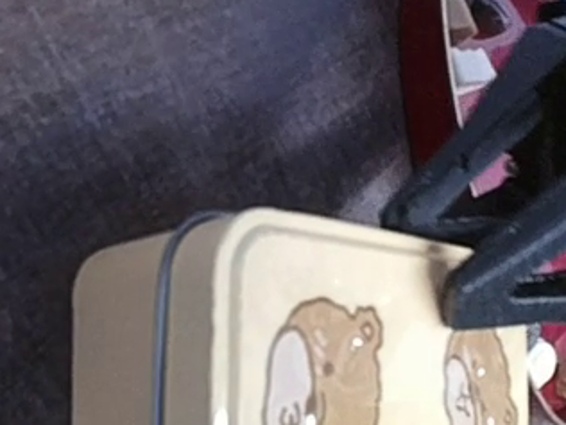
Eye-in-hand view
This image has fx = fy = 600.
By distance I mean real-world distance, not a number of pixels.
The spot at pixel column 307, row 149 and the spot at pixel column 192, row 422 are 0.12 meters apart.
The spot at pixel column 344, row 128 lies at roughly 0.20 meters from the camera.
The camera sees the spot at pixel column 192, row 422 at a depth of 0.09 meters.
